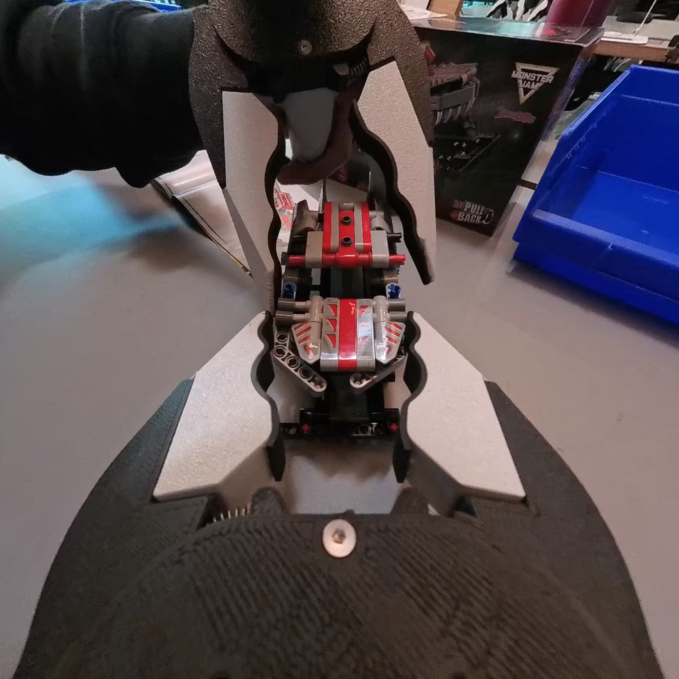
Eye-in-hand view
is the camera less than 18 cm away from the surface at (662, 195)
Return a boolean.
false

How much distance separates the camera from the surface at (147, 405), in centimetres?
18.3 cm

What's the spatial distance between the surface at (147, 405) and the surface at (309, 292), in centimetres?
13.1 cm

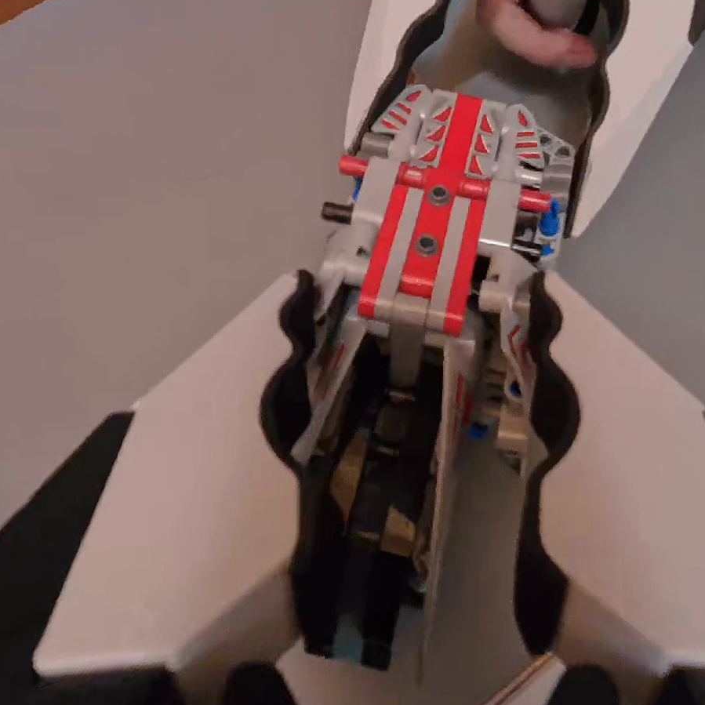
is the camera less than 5 cm away from the surface at (263, 298)
Return a boolean.
false

How much distance separates the camera from the surface at (525, 100), in centimetres?
28.2 cm

What's the spatial distance between the surface at (117, 344) and the surface at (263, 298), in centimetres?
15.1 cm

